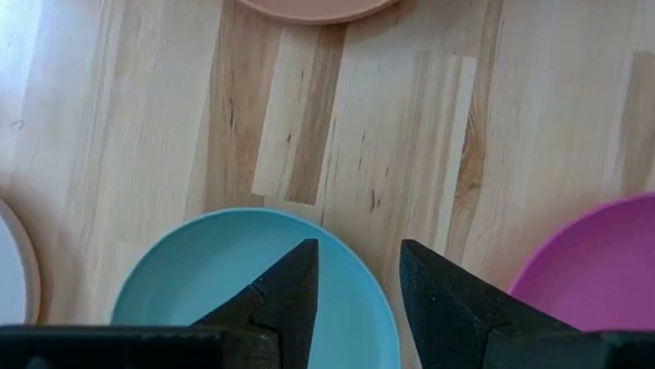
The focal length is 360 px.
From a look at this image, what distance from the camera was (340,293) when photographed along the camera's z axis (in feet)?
0.763

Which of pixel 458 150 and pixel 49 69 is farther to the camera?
pixel 49 69

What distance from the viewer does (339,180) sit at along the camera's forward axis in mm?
240

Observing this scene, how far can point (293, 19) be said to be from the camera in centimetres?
22.7

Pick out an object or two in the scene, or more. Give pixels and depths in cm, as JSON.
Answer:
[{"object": "mint plate", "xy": [218, 273], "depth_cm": 24.2}]

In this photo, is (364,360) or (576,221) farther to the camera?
(364,360)

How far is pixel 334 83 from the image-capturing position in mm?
244

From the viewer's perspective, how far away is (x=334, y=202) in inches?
9.44

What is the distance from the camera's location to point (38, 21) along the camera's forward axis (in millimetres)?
265

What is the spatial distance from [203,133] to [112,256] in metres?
0.108

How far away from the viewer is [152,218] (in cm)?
25.0

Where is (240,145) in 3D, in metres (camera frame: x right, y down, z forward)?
(-0.059, -0.026, 0.247)

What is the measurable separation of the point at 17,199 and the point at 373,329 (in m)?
0.268

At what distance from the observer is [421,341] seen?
0.085 m

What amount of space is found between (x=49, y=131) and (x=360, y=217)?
0.755 ft

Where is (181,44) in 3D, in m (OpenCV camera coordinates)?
(-0.102, -0.098, 0.255)

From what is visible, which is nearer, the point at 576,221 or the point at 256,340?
the point at 256,340

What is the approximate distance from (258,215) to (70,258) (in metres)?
0.145
